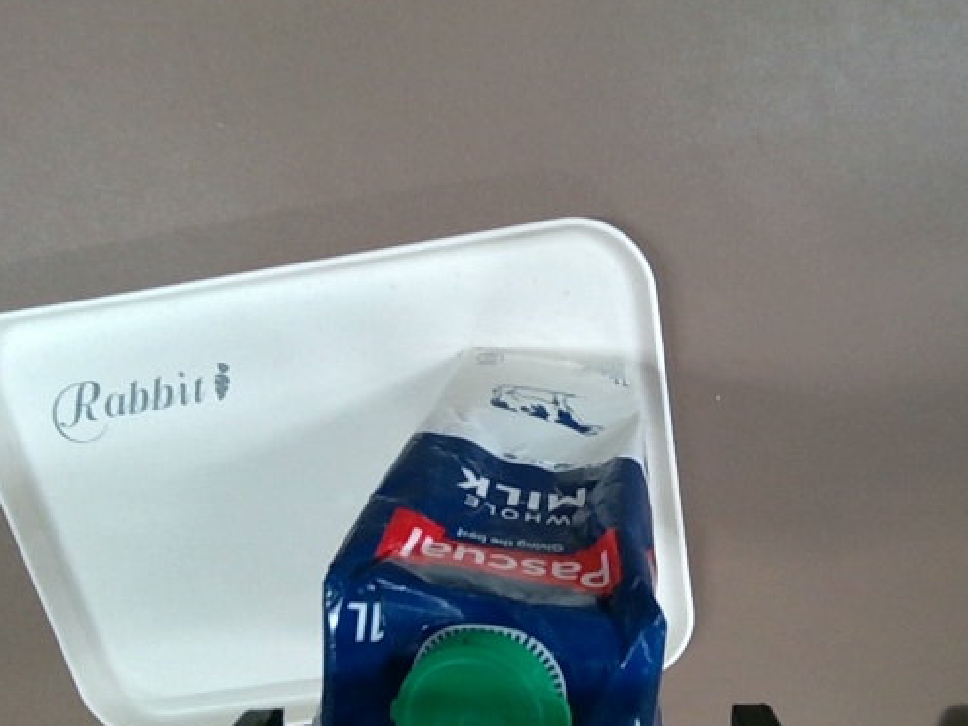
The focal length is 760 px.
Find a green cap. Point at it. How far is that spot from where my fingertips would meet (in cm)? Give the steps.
Where the fingertips would meet: pixel (509, 719), depth ≈ 16.4 cm
Green cap: pixel (483, 715), depth ≈ 14.0 cm
Forward = object depth − fingertip depth = 14.0 − 16.4 = -2.4 cm
Right of the fingertips ≈ -0.3 cm
Down from the fingertips ≈ -0.9 cm
Distance = √(forward² + right² + down²) = √((-2.4)² + (-0.3)² + (-0.9)²) = 2.6 cm
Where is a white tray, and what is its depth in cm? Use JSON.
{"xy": [178, 527], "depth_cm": 35.1}
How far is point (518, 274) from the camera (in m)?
0.313
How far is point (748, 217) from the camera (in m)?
0.310
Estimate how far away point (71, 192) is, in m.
0.308
